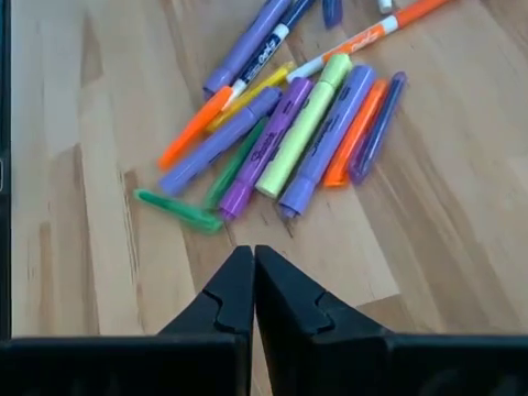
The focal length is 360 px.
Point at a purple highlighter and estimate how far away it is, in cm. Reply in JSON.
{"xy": [235, 198], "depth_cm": 26.0}
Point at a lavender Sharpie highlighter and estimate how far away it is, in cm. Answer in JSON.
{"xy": [191, 165], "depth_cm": 28.3}
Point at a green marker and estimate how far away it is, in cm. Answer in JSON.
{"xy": [271, 183], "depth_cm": 25.2}
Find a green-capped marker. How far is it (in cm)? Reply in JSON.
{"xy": [191, 215], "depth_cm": 27.7}
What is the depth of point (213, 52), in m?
0.331
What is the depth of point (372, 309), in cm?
21.9
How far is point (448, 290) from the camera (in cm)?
20.8
